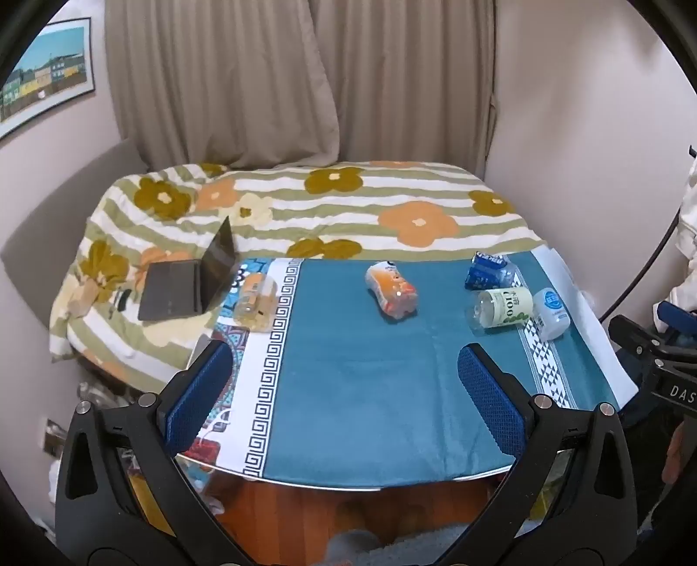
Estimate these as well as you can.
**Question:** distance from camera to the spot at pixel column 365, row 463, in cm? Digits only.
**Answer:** 25.9

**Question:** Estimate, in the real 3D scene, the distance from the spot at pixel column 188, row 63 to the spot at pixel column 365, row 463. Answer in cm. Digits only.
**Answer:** 169.1

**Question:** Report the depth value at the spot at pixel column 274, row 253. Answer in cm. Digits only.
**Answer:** 85.0

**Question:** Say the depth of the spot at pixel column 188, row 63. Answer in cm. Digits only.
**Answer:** 91.3

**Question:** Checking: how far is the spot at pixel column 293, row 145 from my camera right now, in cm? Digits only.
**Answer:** 132.6

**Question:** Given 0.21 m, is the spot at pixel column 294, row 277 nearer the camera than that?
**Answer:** No

